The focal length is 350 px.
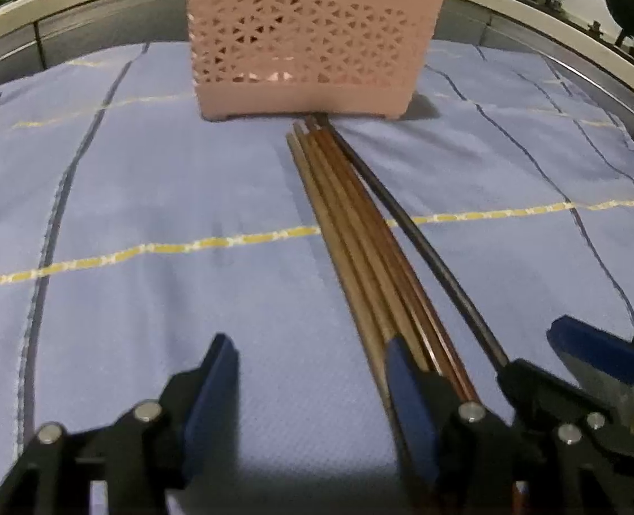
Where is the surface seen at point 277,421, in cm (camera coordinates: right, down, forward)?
(-1.3, 5.7, 11.1)

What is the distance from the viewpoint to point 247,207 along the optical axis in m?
0.17

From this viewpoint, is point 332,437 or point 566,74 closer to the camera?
point 332,437

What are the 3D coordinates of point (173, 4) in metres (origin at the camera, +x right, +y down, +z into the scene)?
(-0.254, -0.459, 0.468)

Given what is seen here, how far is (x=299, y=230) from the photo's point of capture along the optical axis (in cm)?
16.3

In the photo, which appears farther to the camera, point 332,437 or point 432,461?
point 332,437

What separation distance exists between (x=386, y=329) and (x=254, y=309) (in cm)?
5.3

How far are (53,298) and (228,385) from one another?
9.0 centimetres

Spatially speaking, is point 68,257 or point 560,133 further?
point 560,133

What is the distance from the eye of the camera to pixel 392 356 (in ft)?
0.38

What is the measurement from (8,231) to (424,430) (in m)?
0.21

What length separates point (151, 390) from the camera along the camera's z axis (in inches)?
4.26

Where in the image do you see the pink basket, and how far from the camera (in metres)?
[303,36], 0.180 metres

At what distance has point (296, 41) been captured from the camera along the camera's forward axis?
0.18 metres

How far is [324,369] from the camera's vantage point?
125 millimetres

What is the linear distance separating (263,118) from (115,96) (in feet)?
0.44

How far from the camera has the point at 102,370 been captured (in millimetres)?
108

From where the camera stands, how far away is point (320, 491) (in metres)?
0.10
